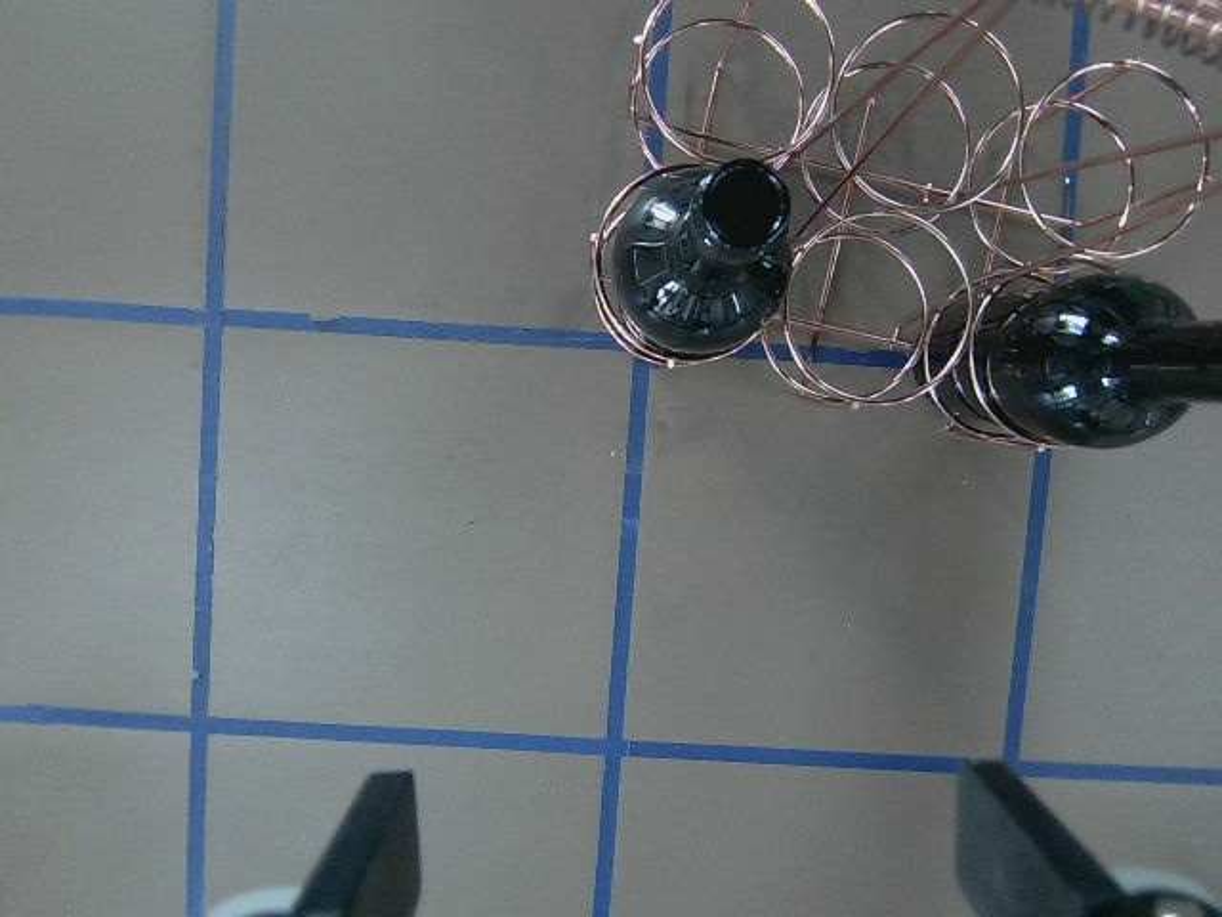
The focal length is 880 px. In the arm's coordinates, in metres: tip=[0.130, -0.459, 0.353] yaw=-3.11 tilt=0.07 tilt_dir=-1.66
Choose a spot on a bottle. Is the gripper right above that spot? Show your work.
Bottle: pixel (707, 220)
Where the gripper would land: (633, 543)
Offset right in the image ≈ 0.016 m
Offset up in the image ≈ 0.124 m
Image right, in the arm's axes = (cos(yaw), sin(yaw)) = (cos(-3.11), sin(-3.11)) = (-1.000, -0.032)
Image up, in the arm's axes = (-sin(yaw), cos(yaw)) = (0.032, -1.000)
Move = offset right × image right + offset up × image up = 0.016 × (-1.000, -0.032) + 0.124 × (0.032, -1.000) = (-0.012, -0.125) m
Target = tip + move = (0.130, -0.459) + (-0.012, -0.125) = (0.118, -0.584) m
Length of the move = √((-0.012)² + (-0.125)²) = 0.126 m
Lined up (within 0.02 m)? 0.126 ≥ 0.02, so no
